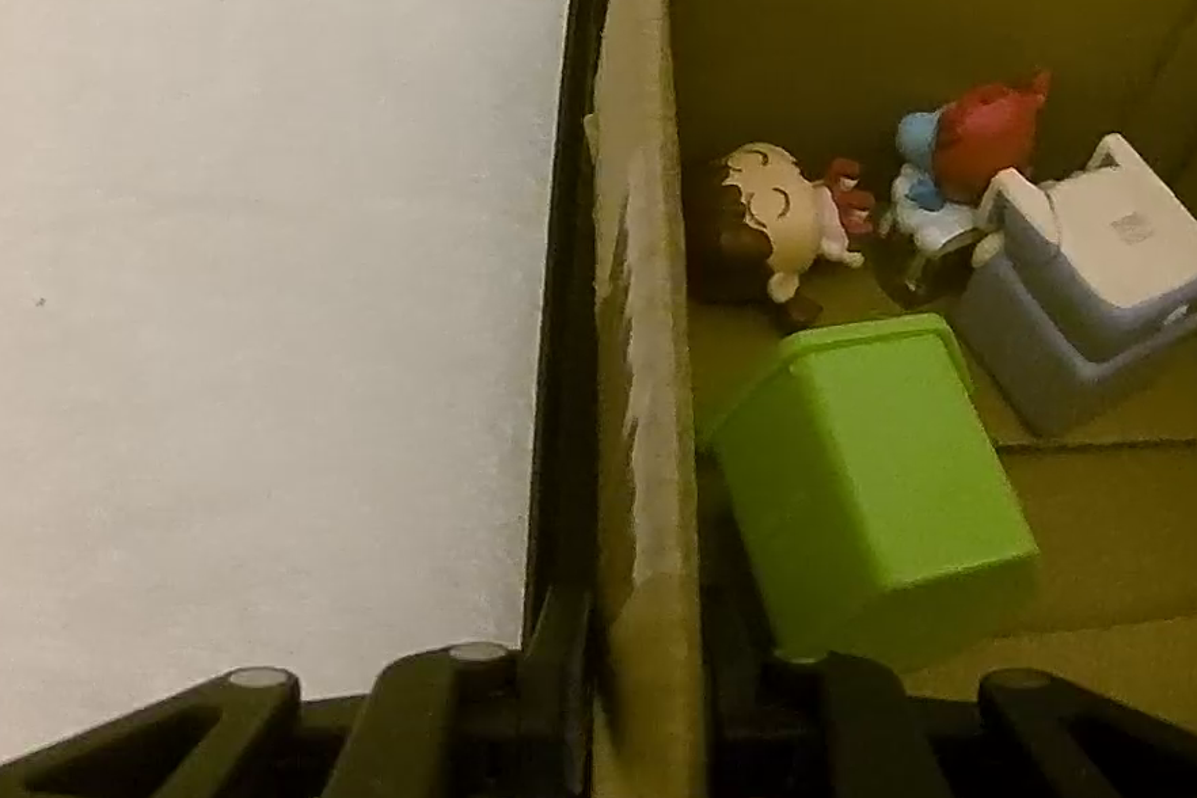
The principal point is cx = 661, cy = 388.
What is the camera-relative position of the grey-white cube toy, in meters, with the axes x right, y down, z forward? (0.093, -0.015, 0.189)
